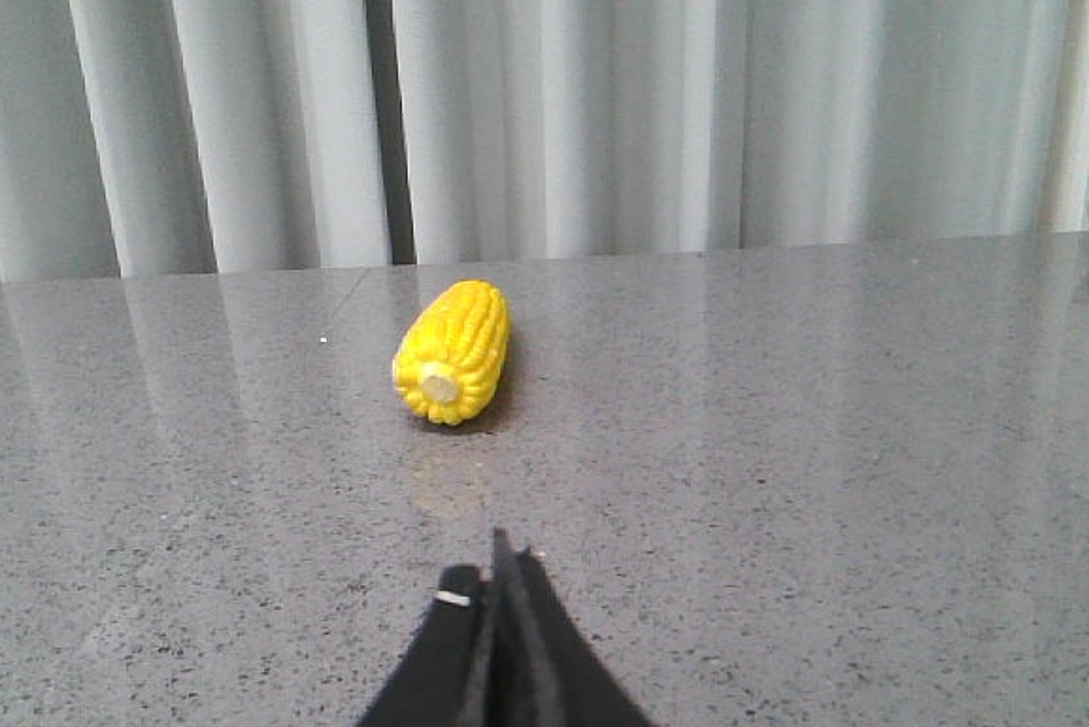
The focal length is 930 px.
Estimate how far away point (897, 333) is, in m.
0.54
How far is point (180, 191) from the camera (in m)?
0.81
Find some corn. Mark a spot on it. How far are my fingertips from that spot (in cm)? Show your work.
Where the fingertips would meet: pixel (502, 633), depth: about 11.7 cm
Corn: pixel (450, 352), depth: about 43.4 cm
Forward = object depth - fingertip depth = 43.4 - 11.7 = 31.7 cm
Right of the fingertips: about -1.7 cm
Down from the fingertips: about -4.4 cm
Straight-line distance = sqrt(forward^2 + right^2 + down^2) = sqrt(31.7^2 + (-1.7)^2 + (-4.4)^2) = 32.0 cm
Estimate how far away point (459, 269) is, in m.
0.76
